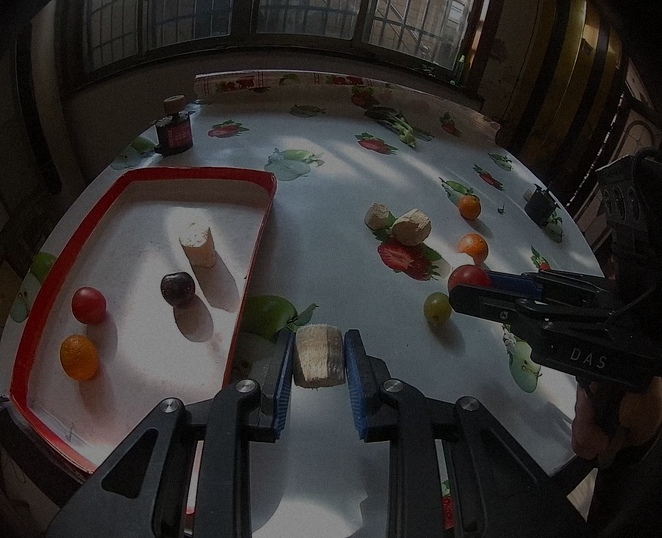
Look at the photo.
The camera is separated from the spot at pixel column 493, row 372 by 179mm.
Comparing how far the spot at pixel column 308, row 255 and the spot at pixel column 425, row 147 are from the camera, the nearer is the spot at pixel column 308, row 255.
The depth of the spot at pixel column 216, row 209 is 253mm.
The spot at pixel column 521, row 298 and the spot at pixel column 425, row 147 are 452mm apart.
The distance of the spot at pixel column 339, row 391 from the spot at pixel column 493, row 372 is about 146mm.
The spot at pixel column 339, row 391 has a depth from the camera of 162mm.
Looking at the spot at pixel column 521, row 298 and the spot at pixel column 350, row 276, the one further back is the spot at pixel column 350, row 276.
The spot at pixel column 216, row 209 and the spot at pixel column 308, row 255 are 115mm apart.
